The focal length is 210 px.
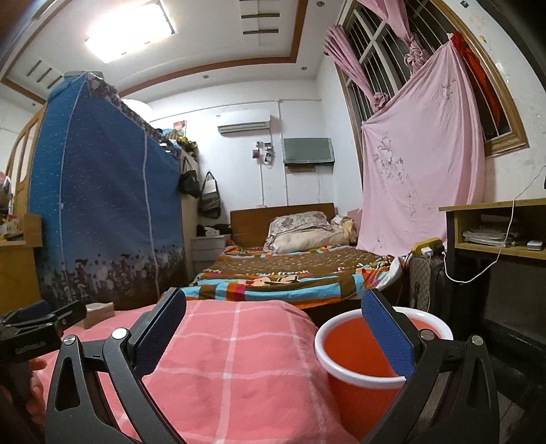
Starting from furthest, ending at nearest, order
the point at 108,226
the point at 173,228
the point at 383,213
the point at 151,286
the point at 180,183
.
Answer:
the point at 180,183, the point at 173,228, the point at 383,213, the point at 151,286, the point at 108,226

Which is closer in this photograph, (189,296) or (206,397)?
(206,397)

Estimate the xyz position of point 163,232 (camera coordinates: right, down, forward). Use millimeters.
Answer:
(-900, 40, 1597)

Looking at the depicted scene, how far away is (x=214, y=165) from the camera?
289.9 centimetres

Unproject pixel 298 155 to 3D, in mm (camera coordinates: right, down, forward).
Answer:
(389, -1018, 2840)

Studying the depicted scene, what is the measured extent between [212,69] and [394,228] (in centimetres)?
326.9

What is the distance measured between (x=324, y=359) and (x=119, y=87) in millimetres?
4396

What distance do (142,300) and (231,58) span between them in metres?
3.35

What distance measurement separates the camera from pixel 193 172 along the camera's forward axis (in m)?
2.19

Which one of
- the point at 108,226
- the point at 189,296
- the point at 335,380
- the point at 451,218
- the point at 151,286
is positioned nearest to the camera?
the point at 335,380

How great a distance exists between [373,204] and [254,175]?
1.73 metres

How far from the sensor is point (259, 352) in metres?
0.27

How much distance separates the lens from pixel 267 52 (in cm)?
236.2

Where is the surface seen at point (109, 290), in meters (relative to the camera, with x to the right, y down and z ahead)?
(-0.866, 0.333, 0.843)

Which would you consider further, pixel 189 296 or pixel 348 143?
pixel 348 143

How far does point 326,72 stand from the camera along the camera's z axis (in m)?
2.43

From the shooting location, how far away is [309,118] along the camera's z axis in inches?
115.31

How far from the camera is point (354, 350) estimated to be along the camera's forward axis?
40.2 centimetres

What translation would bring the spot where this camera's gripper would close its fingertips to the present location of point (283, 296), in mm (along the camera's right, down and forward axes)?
(48, 240, 689)

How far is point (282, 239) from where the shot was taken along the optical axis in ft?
7.47

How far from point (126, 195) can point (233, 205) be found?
6.079ft

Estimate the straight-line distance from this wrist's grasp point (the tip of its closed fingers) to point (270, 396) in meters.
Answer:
0.16

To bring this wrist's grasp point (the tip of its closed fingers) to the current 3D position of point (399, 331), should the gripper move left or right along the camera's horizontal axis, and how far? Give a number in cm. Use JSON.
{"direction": "right", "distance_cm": 5.2}

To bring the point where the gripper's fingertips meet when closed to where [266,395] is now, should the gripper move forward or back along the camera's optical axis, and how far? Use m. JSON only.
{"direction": "forward", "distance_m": 0.049}

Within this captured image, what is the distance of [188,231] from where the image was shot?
2345 millimetres

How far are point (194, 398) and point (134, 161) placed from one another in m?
1.51

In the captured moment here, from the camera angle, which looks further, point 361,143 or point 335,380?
point 361,143
